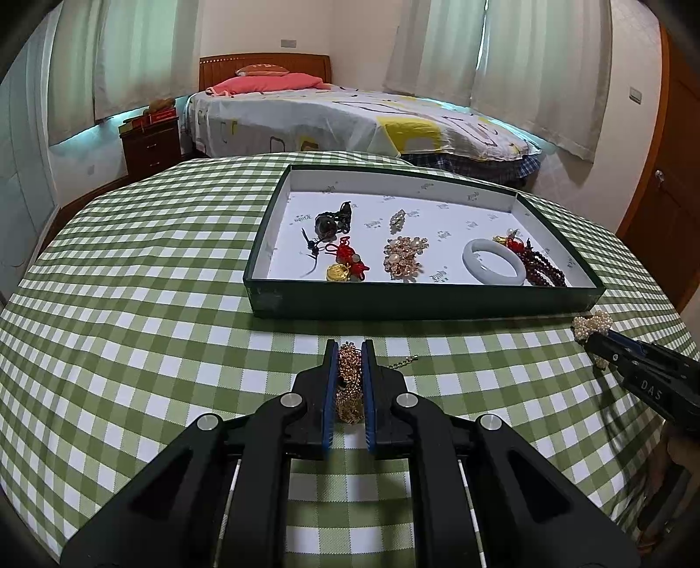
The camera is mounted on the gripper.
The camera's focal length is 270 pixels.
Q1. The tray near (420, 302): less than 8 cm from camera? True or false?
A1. false

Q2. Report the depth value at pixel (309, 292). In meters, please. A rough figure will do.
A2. around 0.15 m

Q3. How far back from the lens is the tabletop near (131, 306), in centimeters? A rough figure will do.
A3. around 16 cm

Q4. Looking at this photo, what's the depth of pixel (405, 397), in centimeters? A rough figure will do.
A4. around 8 cm

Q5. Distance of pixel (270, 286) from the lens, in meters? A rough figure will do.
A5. around 0.15 m

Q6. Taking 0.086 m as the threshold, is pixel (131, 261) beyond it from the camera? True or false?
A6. true

